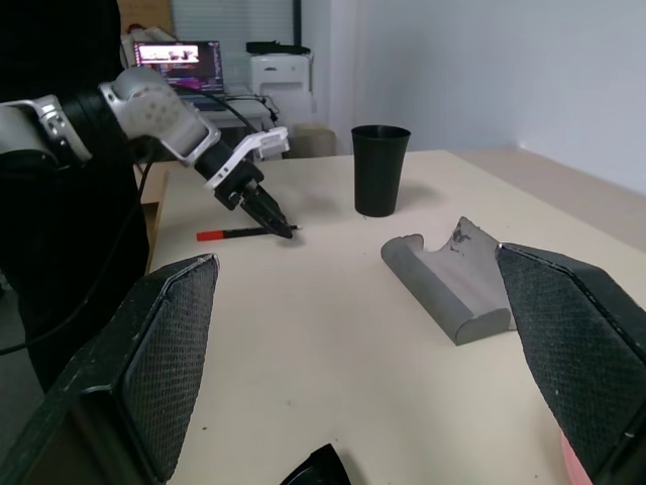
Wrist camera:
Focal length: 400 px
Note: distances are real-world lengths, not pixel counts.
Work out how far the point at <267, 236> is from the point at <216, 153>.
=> Approximately 4.7 inches
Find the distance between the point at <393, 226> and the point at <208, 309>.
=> Approximately 18.3 inches
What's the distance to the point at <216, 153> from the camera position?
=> Approximately 18.5 inches
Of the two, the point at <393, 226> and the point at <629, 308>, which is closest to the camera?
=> The point at <629, 308>
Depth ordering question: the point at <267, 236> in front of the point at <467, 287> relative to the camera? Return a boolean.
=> False
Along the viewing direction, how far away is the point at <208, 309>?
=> Approximately 3.7 inches
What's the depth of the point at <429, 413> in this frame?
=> Approximately 11.0 inches
